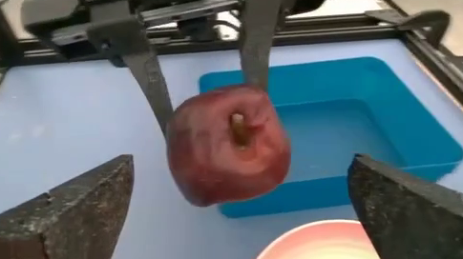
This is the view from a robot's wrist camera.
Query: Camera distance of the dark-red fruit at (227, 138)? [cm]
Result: 13.7
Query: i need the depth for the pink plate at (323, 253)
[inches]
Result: 10.8
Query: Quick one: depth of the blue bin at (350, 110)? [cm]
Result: 43.5
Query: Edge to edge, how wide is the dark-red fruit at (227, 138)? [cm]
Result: 5.7
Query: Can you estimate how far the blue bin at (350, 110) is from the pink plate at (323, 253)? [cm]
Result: 22.9
